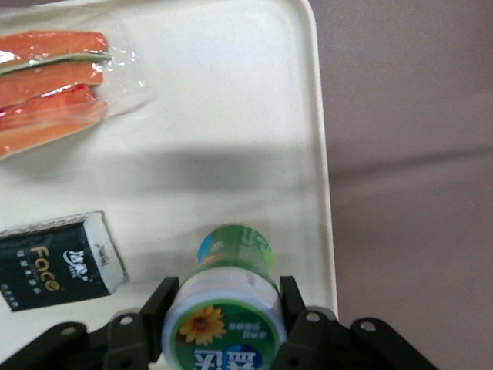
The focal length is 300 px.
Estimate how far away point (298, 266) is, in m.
0.213
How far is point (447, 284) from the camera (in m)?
0.216
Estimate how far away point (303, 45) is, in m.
0.175
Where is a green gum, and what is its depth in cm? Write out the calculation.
Location: (228, 311)
Edges: (176, 297), (279, 297)
Size in the image = 279 − 176 = 103 px
Real size ≈ 4.4 cm
Distance from the camera = focal length × real size / size in the image = 300 × 4.4 / 103 = 12.8 cm
